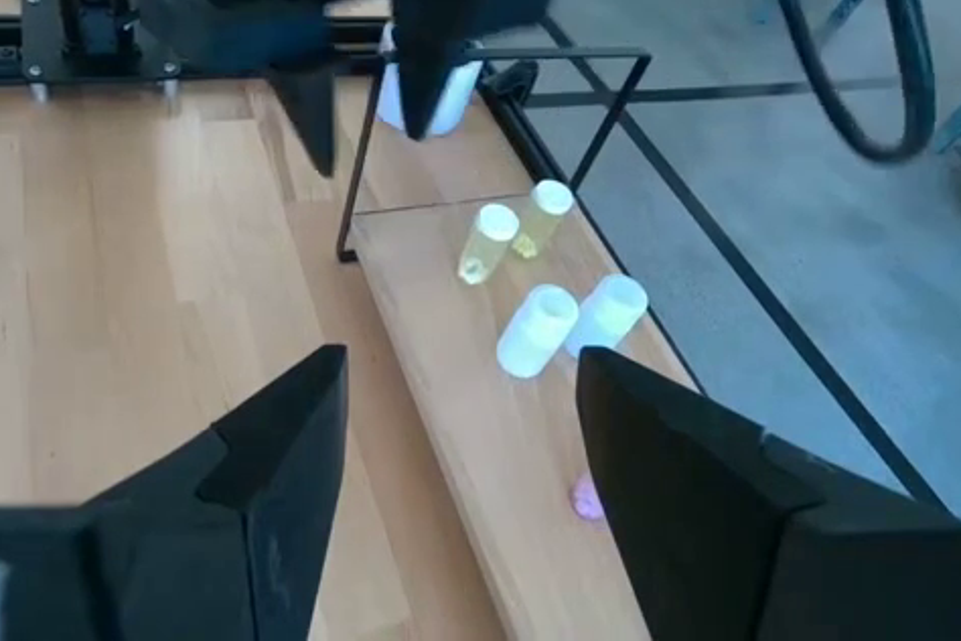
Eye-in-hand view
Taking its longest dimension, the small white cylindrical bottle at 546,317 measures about 0.064 m.
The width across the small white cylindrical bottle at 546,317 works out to 0.034 m.
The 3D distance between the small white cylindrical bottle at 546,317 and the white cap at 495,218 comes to 0.078 m.
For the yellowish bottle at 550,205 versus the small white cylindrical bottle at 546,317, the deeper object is the yellowish bottle.
